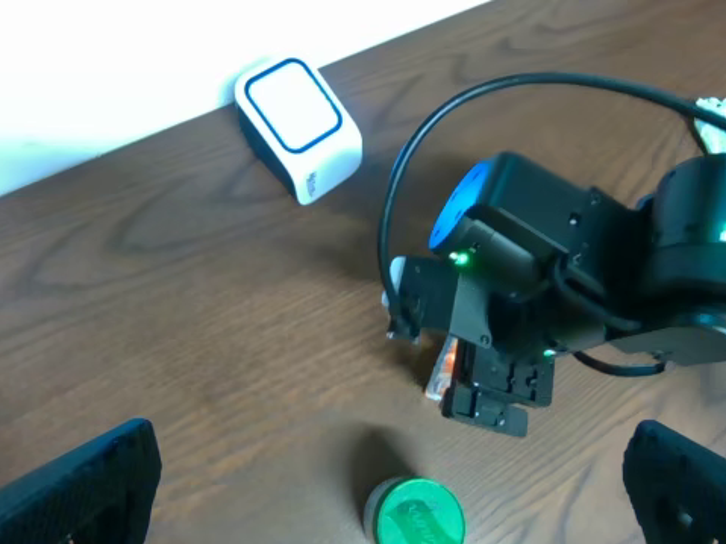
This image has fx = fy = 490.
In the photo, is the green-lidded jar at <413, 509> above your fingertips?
no
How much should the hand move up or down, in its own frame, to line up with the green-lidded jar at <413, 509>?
down: 9.5 in
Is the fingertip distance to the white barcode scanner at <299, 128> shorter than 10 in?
no
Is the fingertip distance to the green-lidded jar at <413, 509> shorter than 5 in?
no
